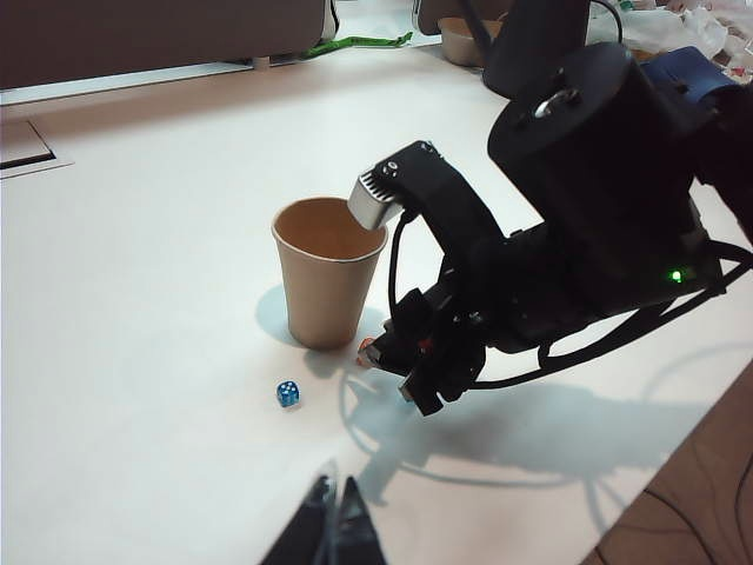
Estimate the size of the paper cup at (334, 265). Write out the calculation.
Real size ≈ 10.7 cm
Edge pixels: (323, 198), (348, 341)
Size in the image = sqrt((348 - 323)^2 + (341 - 198)^2) = 145 px
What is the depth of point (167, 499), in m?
0.296
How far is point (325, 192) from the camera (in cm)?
55.3
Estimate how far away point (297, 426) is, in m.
0.342
